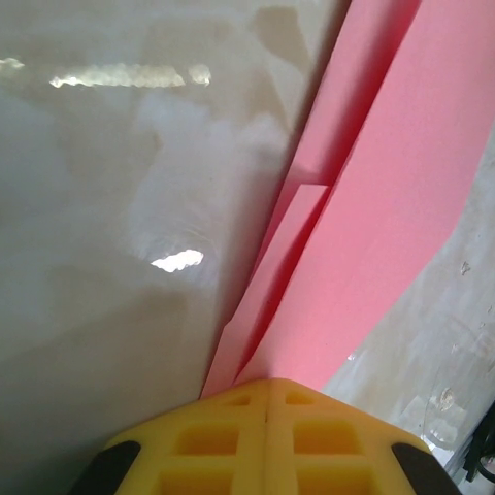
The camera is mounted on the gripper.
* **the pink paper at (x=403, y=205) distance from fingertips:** 62 millimeters.
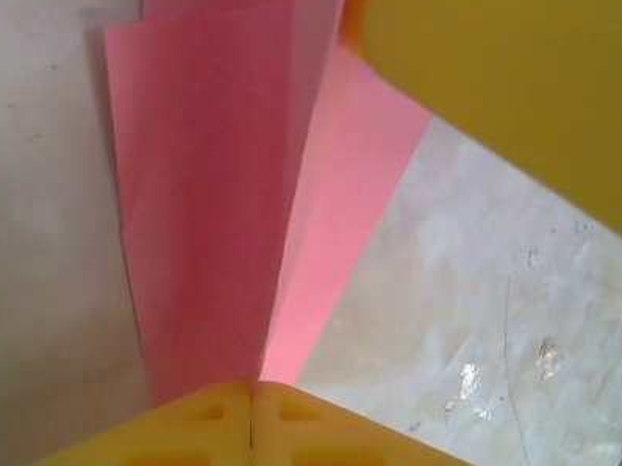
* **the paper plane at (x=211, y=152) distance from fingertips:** 40 millimeters.
